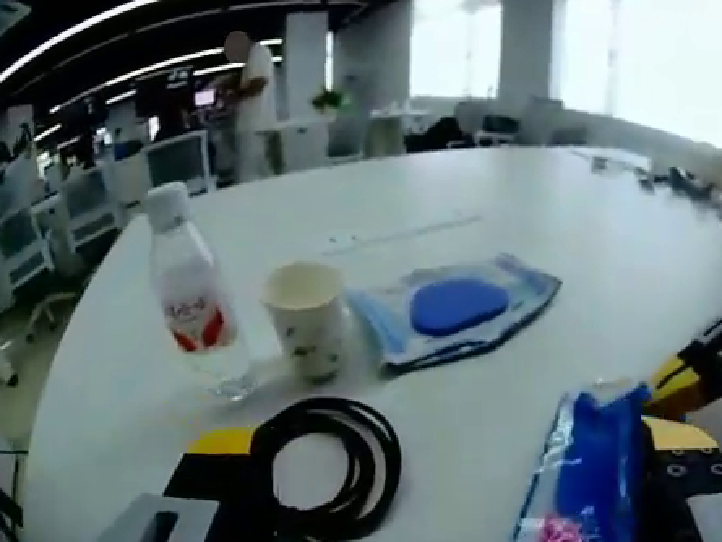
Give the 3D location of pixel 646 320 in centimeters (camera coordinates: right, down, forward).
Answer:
(31.3, 5.5, 28.4)

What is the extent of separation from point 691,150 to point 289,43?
5404 millimetres

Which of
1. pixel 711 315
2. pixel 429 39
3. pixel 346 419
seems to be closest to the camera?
pixel 346 419

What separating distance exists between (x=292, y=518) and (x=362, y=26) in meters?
6.377

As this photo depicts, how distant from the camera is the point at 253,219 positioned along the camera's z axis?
2.177 ft

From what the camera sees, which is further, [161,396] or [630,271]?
[630,271]

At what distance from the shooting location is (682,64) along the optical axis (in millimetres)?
1172

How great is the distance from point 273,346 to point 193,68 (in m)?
3.388

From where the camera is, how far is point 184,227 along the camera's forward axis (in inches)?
8.31

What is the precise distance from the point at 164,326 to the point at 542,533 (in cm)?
42.7

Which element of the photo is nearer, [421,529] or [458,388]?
[421,529]

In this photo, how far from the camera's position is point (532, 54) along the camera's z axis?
7.545 feet

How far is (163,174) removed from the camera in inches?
72.53

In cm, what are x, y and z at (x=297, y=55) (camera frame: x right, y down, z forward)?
(-119.3, -334.4, 464.6)

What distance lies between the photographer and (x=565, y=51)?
201.7 cm

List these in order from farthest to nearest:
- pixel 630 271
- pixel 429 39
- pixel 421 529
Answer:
pixel 429 39 > pixel 630 271 > pixel 421 529

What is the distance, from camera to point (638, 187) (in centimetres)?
76.0

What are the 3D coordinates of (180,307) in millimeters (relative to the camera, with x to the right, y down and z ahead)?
(-126, 23, 214)

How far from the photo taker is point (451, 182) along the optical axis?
783 mm

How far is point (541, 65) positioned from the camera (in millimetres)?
2269

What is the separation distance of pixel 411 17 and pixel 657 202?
174.59 inches

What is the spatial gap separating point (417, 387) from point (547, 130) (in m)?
2.145

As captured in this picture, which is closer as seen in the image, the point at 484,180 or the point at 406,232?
the point at 406,232
